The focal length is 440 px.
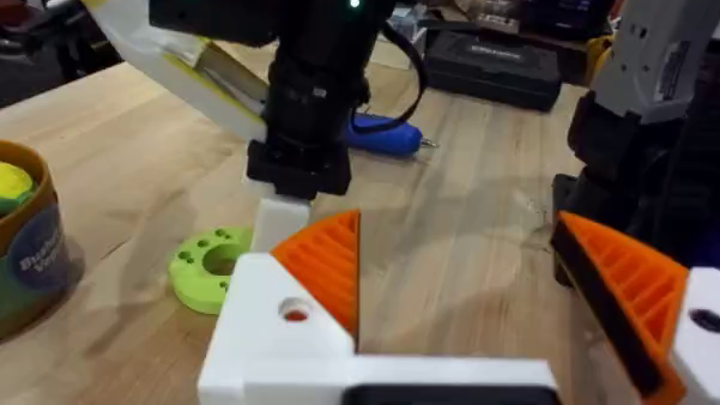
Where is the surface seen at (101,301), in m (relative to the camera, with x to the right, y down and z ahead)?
(-0.205, 0.078, 0.341)

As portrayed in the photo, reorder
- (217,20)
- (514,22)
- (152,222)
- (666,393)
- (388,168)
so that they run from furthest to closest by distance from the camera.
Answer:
(514,22) > (388,168) > (152,222) > (217,20) > (666,393)

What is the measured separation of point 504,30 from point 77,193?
1019mm

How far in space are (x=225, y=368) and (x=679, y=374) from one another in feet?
0.33

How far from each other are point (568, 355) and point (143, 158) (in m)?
0.48

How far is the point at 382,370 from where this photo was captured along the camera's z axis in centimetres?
8.8

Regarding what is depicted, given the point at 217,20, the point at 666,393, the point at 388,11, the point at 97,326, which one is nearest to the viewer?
the point at 666,393

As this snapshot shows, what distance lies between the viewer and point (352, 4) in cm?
21.9

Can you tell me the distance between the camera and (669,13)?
0.28m

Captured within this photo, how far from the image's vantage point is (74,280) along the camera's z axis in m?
0.35

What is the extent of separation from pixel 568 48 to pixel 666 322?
1152 mm

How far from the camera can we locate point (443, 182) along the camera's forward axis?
1.758 ft

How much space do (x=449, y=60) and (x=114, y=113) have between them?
1.739 ft

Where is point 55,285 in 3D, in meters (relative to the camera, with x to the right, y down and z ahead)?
(-0.230, 0.063, 0.324)

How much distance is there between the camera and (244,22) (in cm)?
21.4

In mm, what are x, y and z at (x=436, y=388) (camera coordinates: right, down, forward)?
(15, 36, 84)

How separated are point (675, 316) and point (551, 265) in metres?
0.35

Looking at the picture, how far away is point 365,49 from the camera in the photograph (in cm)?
24.1

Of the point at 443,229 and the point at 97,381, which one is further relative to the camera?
the point at 443,229

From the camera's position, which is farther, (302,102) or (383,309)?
(383,309)

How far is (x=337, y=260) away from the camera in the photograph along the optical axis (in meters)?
0.13

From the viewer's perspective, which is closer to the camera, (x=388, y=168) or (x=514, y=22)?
(x=388, y=168)

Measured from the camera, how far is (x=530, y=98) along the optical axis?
0.74 meters
